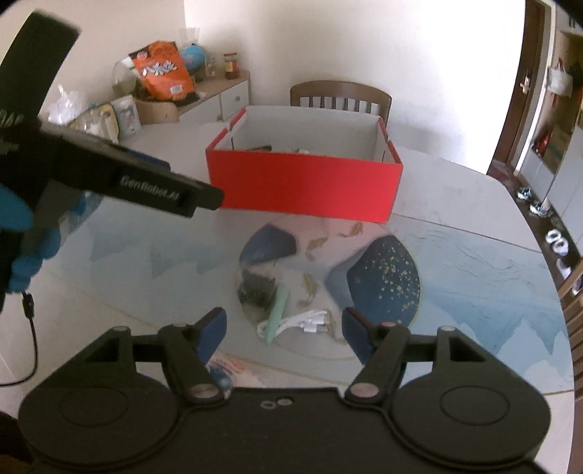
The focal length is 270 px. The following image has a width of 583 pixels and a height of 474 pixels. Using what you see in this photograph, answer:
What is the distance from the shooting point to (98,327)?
25.9 cm

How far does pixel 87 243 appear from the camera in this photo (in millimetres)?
353

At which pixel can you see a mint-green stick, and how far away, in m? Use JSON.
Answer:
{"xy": [278, 310], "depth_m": 0.271}

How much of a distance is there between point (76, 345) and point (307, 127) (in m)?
0.509

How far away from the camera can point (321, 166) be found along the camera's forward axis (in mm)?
323

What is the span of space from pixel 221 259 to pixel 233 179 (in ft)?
0.363

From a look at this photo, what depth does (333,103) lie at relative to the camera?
103.1 centimetres

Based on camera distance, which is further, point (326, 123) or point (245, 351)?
point (326, 123)

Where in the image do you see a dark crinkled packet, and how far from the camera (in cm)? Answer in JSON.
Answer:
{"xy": [257, 288], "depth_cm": 28.1}

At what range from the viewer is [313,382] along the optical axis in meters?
0.233

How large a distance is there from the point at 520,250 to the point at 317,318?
1.340 feet

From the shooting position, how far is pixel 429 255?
1.133 feet

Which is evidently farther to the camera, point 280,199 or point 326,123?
point 326,123

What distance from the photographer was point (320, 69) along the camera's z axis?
93.9 cm

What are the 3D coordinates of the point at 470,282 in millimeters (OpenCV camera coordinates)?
(250, 37, 313)

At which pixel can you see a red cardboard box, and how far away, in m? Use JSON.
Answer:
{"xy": [302, 182], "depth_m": 0.347}

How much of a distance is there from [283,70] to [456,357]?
4.042 feet

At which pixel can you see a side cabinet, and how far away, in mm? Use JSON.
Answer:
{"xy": [215, 95], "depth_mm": 826}

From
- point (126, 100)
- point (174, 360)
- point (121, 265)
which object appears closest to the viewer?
point (174, 360)

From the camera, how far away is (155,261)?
0.333 metres

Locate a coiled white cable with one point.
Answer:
(299,323)

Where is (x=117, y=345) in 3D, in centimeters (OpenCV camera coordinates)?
(-5.8, 3.0, 7.5)

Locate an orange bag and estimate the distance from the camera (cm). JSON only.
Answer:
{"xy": [164, 69], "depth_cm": 58.5}
